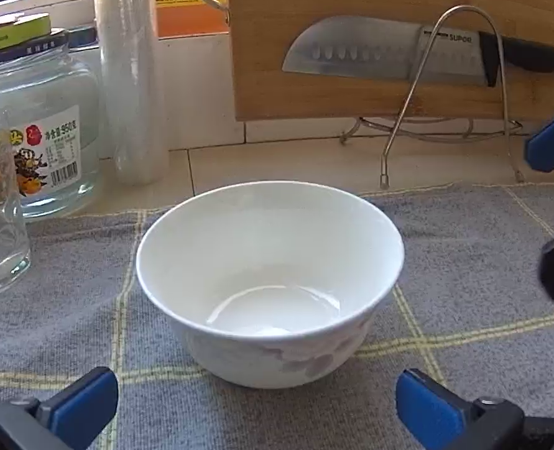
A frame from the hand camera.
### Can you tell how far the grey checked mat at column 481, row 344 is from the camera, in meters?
0.218 meters

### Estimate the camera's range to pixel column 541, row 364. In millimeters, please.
203 millimeters

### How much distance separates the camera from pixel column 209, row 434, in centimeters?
17.2 centimeters

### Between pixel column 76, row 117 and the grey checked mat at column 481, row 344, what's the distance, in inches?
11.8 inches

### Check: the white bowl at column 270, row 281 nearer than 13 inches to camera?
Yes

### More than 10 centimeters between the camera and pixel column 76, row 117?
Yes

